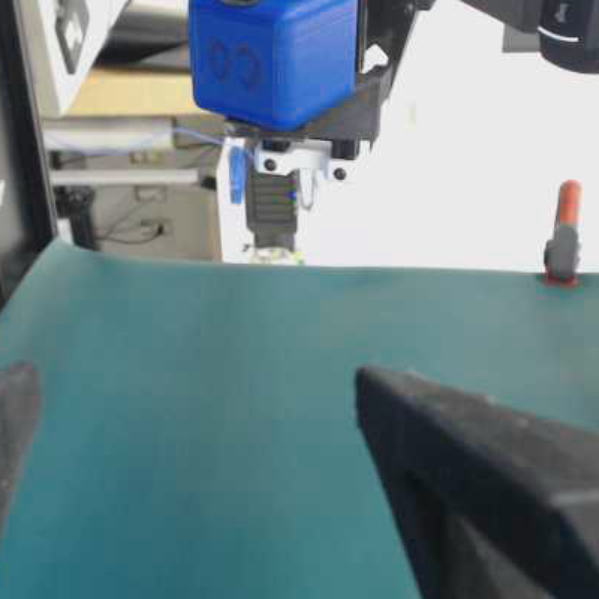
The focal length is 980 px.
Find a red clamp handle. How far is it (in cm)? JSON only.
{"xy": [569, 202], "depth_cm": 96.5}
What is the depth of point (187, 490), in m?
0.69
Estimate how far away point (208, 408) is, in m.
0.77
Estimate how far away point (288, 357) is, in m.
0.82
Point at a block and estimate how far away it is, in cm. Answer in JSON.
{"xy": [274, 47], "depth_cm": 29.3}
